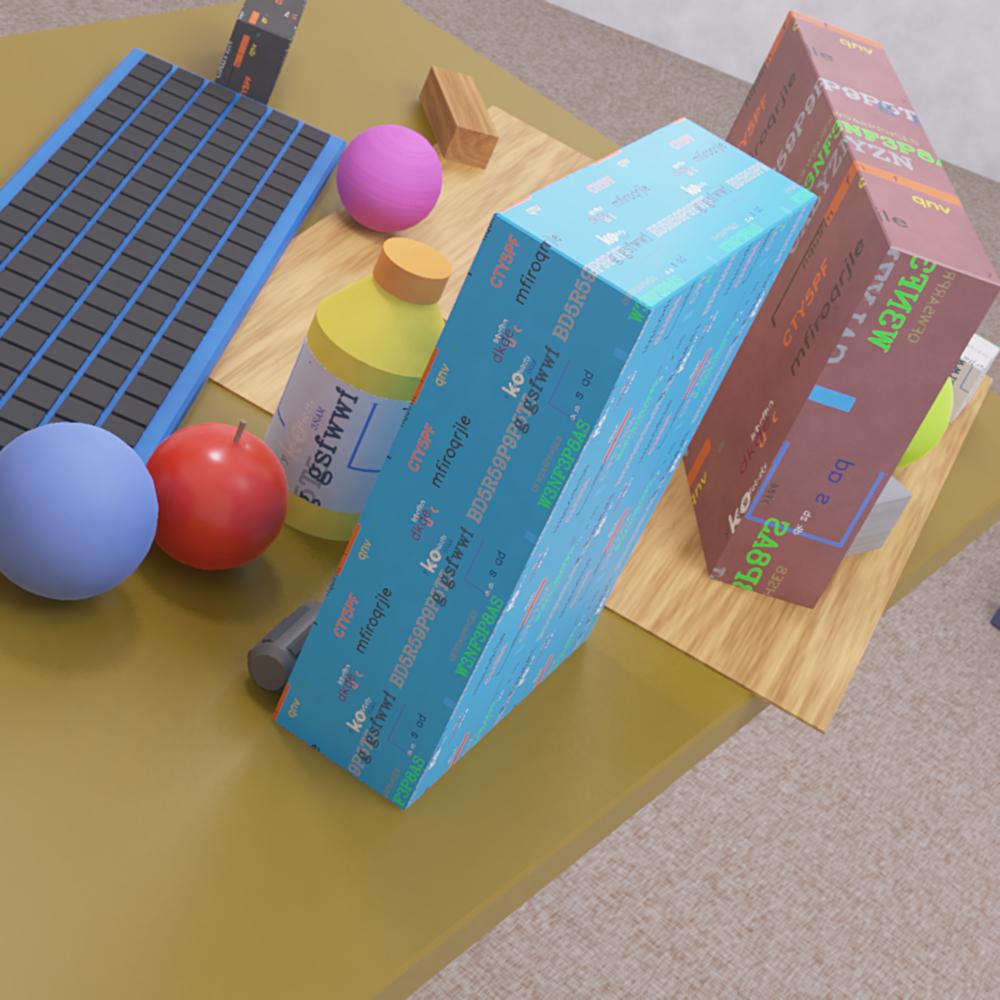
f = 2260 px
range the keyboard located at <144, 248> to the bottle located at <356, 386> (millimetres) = 198
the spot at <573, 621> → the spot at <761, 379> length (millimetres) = 201
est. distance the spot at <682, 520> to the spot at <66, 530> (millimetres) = 368
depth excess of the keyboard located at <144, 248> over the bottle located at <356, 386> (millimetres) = 148
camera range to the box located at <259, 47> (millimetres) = 1258
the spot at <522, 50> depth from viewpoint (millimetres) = 3624
